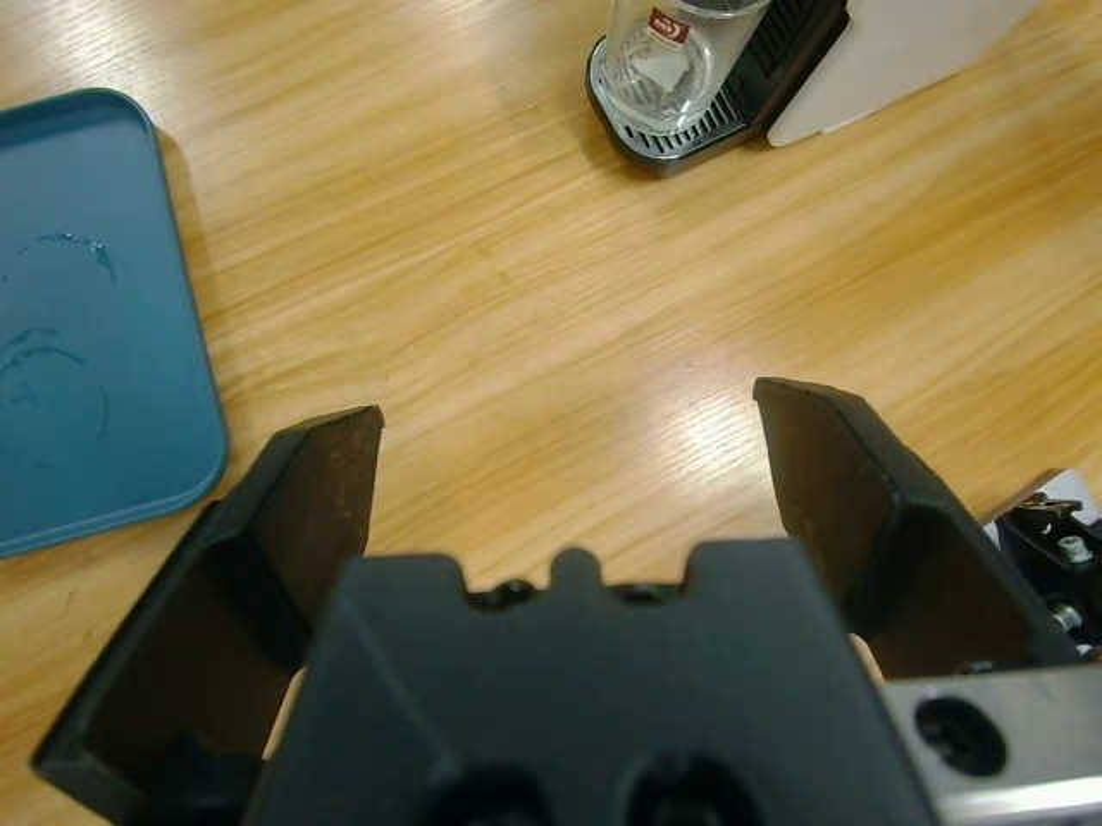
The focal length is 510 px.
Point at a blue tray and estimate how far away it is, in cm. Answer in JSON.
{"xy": [112, 431], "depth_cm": 26.6}
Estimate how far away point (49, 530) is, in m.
0.26
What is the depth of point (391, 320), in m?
0.29
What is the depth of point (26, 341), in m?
0.26
